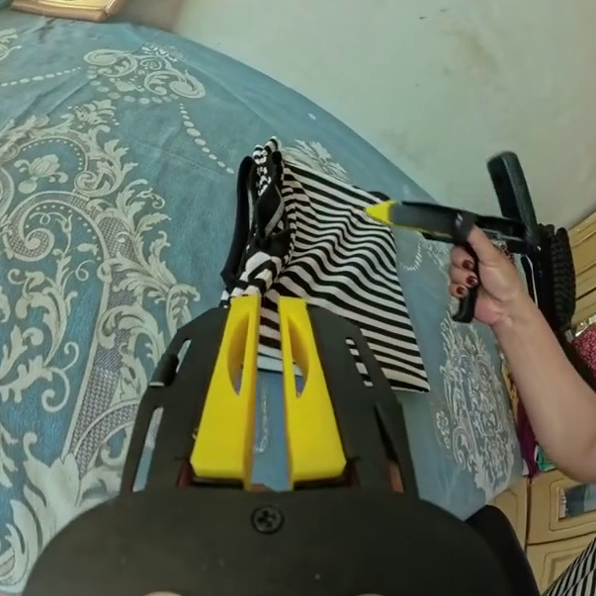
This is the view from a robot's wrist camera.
Question: Compared to the point at x=260, y=443, how much farther from the lens is the point at x=377, y=155, in meters?
Answer: 0.599 metres

Question: In terms of depth, which comes first from the camera: the point at x=54, y=138 or the point at x=43, y=255?
Answer: The point at x=43, y=255

Question: Along the viewing direction, how far away is the point at x=470, y=198, in meters?
Answer: 1.049 metres

Question: How far back from the lens is the point at x=478, y=447, in meters?
Answer: 0.410 metres

Question: What's the range from the camera to the point at x=236, y=187, in meters?
Answer: 0.326 metres

Question: what is distance between the point at x=470, y=198 and the point at x=377, y=155
Answer in meters.
Answer: 0.559 metres

